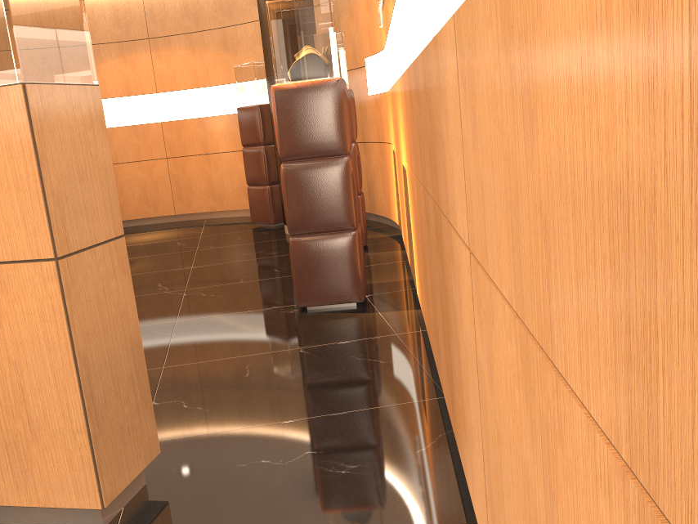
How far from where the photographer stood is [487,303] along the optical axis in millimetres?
1434

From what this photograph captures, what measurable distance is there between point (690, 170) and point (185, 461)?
8.73 ft

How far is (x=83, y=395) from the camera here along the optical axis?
2243 mm

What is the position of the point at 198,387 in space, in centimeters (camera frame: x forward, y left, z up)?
(365, 77, -63)

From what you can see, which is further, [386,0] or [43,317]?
[386,0]

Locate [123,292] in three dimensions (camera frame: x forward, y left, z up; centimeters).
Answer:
(250, 79, -11)

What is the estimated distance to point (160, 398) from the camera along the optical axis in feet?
11.6

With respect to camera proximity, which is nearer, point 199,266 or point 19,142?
point 19,142

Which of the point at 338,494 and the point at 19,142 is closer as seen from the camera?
the point at 19,142

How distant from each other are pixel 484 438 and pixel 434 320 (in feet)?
4.81

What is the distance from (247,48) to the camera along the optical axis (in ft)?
32.0

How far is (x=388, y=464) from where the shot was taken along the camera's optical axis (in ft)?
8.69

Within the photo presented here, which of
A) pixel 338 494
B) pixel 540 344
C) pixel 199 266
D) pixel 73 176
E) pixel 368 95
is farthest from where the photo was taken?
pixel 368 95

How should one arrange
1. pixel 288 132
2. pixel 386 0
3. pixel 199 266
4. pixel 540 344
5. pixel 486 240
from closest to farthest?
pixel 540 344 < pixel 486 240 < pixel 288 132 < pixel 386 0 < pixel 199 266

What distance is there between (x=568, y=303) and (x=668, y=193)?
0.31 metres

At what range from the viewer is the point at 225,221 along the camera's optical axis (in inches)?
398

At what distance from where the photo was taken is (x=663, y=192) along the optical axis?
507 millimetres

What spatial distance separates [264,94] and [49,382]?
22.9 ft

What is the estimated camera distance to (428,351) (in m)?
3.83

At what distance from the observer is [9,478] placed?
2.37m

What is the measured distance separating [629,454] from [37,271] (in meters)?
1.95

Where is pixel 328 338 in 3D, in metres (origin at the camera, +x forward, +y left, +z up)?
(4.24, 0.12, -0.45)

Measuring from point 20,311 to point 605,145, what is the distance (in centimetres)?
203
